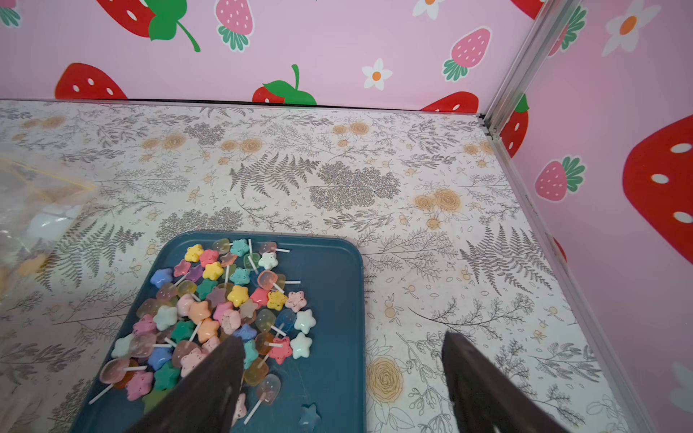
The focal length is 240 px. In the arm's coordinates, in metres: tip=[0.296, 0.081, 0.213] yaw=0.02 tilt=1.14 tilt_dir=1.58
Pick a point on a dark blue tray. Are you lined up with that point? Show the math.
Dark blue tray: at (323, 379)
Where the gripper would land, going straight down: (338, 395)
Offset right in the image ≈ -0.016 m
Offset up in the image ≈ 0.012 m
Image right, in the arm's axes = (cos(yaw), sin(yaw)) = (cos(0.02), sin(0.02)) = (1.000, 0.020)
Image up, in the arm's axes = (-sin(yaw), cos(yaw)) = (-0.020, 1.000)
Move = offset right * image right + offset up * image up = -0.016 * (1.000, 0.020) + 0.012 * (-0.020, 1.000) = (-0.016, 0.012) m
Goal = tip + move = (0.296, 0.081) + (-0.016, 0.012) = (0.280, 0.093) m
Length of the move = sqrt((-0.016)^2 + 0.012^2) = 0.02000 m
Lined up (within 0.02 m)? 0.02000 >= 0.02, so no
